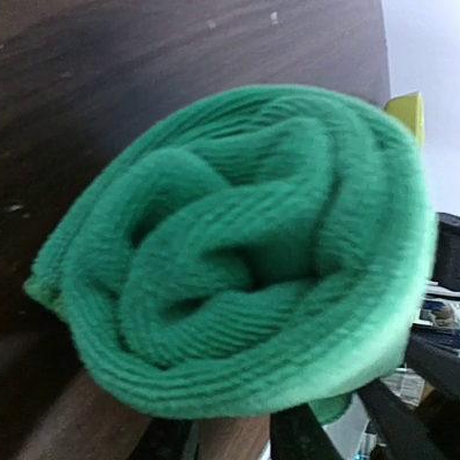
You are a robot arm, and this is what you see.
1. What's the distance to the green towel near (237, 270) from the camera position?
approx. 6.8 centimeters
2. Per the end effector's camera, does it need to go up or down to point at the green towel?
up
